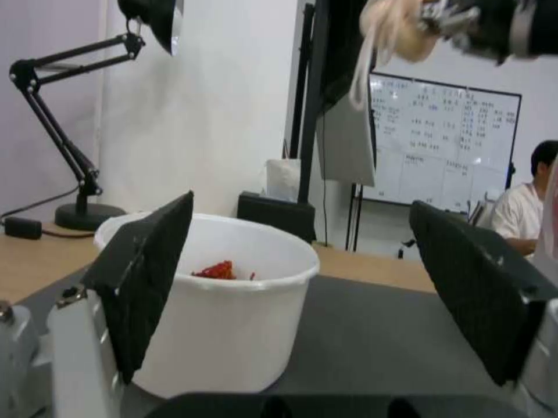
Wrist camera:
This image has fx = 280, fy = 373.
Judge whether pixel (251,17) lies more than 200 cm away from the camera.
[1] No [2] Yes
1
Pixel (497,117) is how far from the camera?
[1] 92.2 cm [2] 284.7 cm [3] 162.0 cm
2
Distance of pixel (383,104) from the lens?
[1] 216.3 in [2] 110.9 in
2
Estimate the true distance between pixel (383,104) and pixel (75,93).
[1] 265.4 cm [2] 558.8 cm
1
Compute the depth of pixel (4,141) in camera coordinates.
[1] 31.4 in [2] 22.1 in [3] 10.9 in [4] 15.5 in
1
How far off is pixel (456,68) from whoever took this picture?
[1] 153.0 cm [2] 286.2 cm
2
